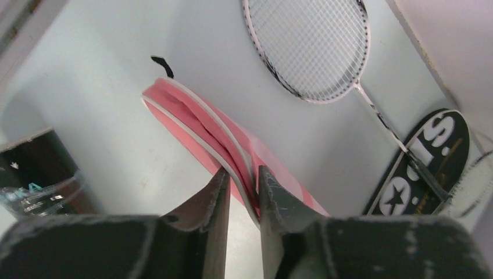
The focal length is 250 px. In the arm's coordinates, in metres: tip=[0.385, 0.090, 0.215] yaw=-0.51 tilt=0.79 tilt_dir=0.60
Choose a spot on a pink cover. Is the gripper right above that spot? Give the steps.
Pink cover: at (220, 142)
Going straight down, the gripper lands at: (240, 167)
Gap right in the image ≈ -0.009 m
Gap up in the image ≈ 0.014 m
Image right, in the arm's axes = (cos(yaw), sin(yaw)) = (cos(-0.51), sin(-0.51)) = (0.873, -0.488)
Image up, in the arm's axes = (-sin(yaw), cos(yaw)) = (0.488, 0.873)
Move = gap right × image right + gap up × image up = -0.009 × (0.873, -0.488) + 0.014 × (0.488, 0.873) = (-0.001, 0.017) m
Goal = tip + move = (0.385, 0.090) + (-0.001, 0.017) = (0.384, 0.107) m
Length of the move = √((-0.001)² + 0.017²) = 0.017 m
Lined up (within 0.02 m)? 0.017 < 0.02, so yes
